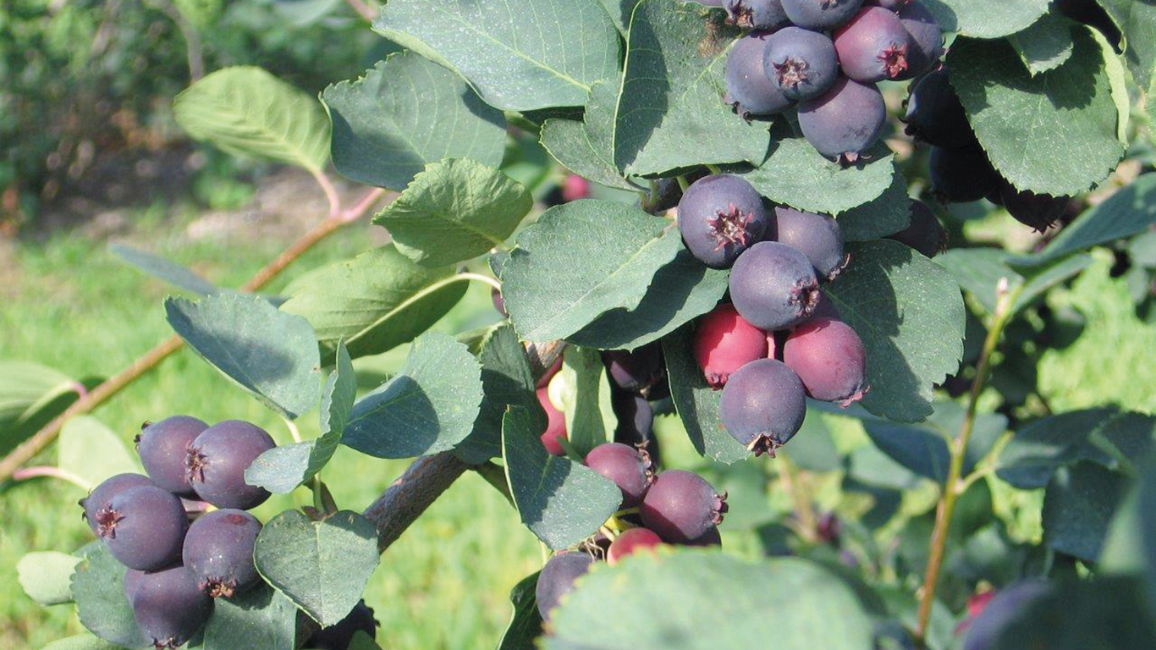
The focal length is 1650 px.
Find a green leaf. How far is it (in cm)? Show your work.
Location: (410, 120)
Edge pixels: (333, 123), (504, 120)
Size in pixels = √((504 − 333)² + (123 − 120)²) = 171 px
Actual size ≈ 2.7 cm
Distance from the camera = focal length × actual size / size in pixels = 1650 × 2.7 / 171 = 26.1 cm
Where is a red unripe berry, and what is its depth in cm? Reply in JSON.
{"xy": [726, 344], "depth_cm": 23.5}
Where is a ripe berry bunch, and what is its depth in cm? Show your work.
Location: (637, 518)
Edge pixels: (536, 592), (700, 476)
Size in pixels = √((700 − 536)² + (592 − 476)²) = 201 px
Actual size ≈ 3.0 cm
Distance from the camera = focal length × actual size / size in pixels = 1650 × 3.0 / 201 = 24.6 cm
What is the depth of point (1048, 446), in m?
0.35
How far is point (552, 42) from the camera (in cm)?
24.5
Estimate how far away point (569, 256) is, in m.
0.23
